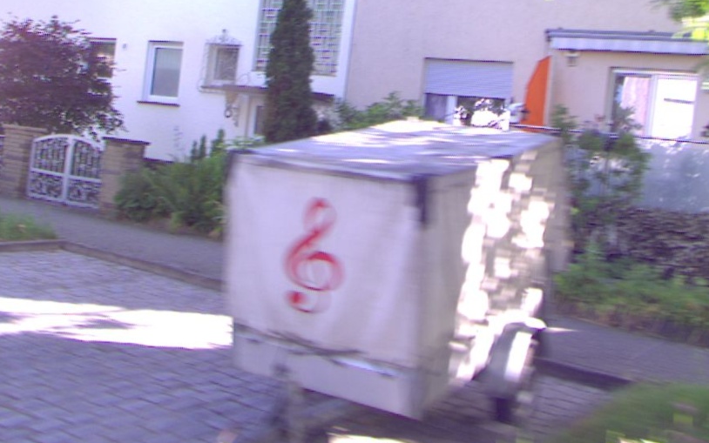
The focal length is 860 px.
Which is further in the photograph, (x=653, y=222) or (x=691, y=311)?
(x=653, y=222)

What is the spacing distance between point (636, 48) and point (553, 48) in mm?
1339

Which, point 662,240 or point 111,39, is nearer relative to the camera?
point 662,240

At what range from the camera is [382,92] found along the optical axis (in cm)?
1573

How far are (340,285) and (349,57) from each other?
12.4m

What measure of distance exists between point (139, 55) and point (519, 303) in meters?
15.8

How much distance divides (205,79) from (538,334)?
1415 cm

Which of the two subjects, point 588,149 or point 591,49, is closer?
point 588,149

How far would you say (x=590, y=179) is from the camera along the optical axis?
39.6ft

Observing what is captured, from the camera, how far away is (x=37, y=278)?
8.23 metres

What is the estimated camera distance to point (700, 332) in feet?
25.5

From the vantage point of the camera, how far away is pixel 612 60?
13.3 metres

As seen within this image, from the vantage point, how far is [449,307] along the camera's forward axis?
13.9ft

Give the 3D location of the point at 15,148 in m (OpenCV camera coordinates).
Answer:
(-5.22, -1.11, 13.61)

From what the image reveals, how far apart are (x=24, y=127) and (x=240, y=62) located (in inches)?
173

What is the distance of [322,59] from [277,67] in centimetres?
258

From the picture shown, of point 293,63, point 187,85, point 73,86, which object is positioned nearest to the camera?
point 293,63

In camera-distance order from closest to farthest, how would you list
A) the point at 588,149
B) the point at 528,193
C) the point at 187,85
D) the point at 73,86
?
the point at 528,193 → the point at 588,149 → the point at 73,86 → the point at 187,85

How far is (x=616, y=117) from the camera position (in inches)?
532

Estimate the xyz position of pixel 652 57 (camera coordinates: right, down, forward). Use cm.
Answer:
(462, -244, 1295)

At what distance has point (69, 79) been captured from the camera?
15.8 meters

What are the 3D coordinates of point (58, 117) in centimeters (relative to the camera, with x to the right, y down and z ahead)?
(-535, -184, 1591)

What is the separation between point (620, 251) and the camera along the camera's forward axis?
36.6 ft
